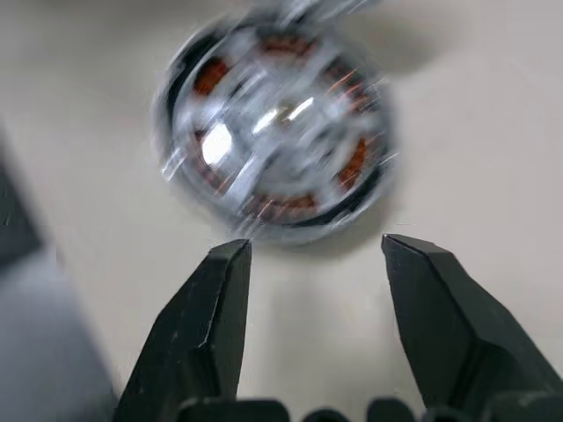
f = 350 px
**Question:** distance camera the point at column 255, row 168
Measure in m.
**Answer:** 0.140

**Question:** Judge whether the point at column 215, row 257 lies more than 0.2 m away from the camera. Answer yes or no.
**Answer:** no

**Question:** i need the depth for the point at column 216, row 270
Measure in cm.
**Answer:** 7.7

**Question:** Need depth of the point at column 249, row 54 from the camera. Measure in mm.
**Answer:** 147

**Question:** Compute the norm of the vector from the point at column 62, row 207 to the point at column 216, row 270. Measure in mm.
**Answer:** 108

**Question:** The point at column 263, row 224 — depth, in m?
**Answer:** 0.139

